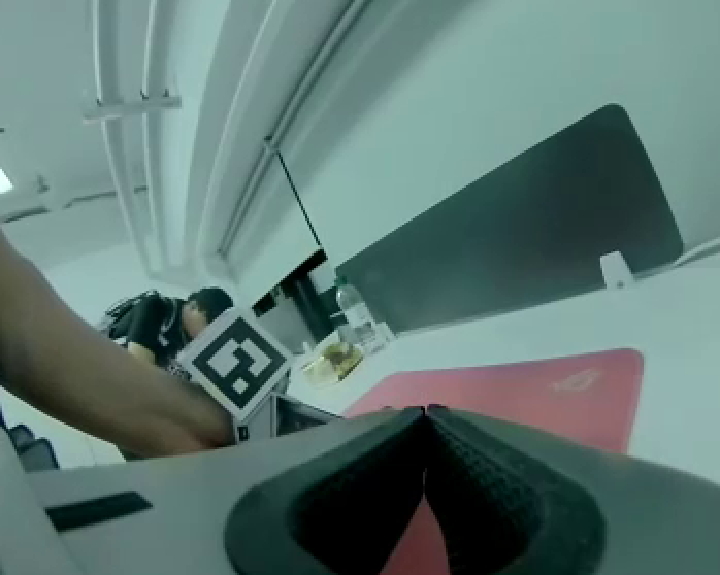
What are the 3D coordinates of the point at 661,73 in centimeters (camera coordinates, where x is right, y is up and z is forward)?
(55.3, 40.4, 33.1)

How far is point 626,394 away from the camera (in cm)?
20.1

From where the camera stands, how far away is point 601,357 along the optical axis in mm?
265

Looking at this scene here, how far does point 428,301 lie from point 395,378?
204 millimetres

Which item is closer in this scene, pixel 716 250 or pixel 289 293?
pixel 716 250

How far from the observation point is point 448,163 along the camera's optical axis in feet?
2.64

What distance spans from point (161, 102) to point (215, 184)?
0.71 m

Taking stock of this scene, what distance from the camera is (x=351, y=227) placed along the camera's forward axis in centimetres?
127.6

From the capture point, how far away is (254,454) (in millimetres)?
82

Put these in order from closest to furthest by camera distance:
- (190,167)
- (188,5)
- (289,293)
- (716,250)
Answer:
1. (716,250)
2. (188,5)
3. (190,167)
4. (289,293)

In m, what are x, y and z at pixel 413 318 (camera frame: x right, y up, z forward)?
(0.129, -0.077, 0.757)

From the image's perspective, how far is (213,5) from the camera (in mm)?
903

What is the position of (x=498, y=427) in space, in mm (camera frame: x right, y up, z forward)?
(42, -46, 89)

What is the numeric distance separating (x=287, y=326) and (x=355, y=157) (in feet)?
2.63

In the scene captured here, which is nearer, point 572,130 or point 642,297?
point 642,297

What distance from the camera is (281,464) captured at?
0.249ft

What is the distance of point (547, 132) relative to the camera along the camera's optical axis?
0.56 m

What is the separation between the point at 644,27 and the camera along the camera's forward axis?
313 millimetres

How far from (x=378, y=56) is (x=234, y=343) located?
97.7cm

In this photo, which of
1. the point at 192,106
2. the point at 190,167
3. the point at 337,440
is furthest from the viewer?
the point at 190,167

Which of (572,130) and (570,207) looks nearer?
(572,130)

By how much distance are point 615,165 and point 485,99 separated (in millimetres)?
458

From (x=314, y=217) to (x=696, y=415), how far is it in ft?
4.83
